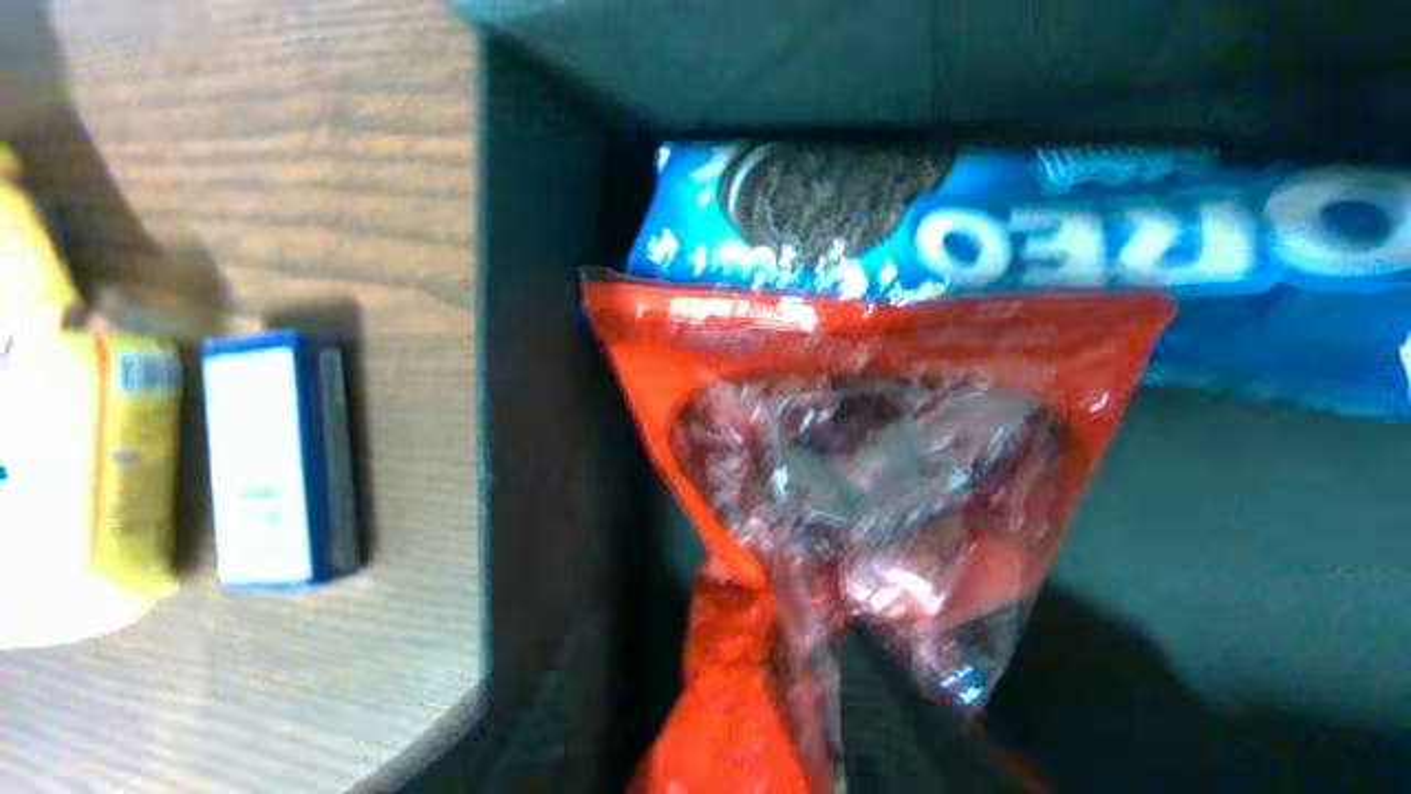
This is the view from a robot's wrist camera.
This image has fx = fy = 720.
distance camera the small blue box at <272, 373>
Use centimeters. 21.1
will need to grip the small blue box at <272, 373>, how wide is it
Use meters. 0.041
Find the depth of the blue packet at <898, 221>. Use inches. 5.3
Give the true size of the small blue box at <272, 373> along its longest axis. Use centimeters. 7.4
